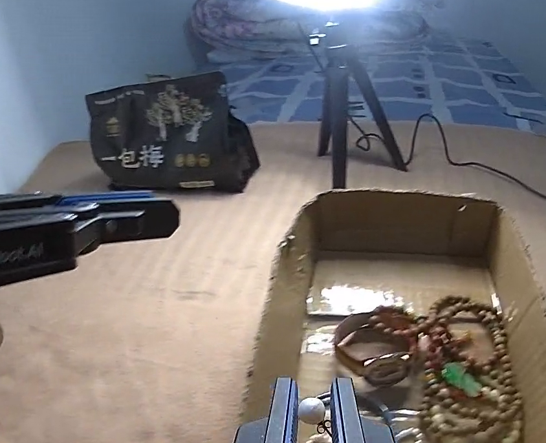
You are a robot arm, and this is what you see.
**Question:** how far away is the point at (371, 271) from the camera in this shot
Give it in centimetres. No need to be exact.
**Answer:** 33 cm

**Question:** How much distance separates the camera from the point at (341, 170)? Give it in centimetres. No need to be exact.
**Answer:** 44 cm

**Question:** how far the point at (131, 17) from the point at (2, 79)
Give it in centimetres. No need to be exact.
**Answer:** 44 cm

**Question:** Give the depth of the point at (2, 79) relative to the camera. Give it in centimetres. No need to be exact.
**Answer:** 60 cm

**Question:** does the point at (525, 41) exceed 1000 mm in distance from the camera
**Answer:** Yes

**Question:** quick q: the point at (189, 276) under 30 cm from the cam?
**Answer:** No

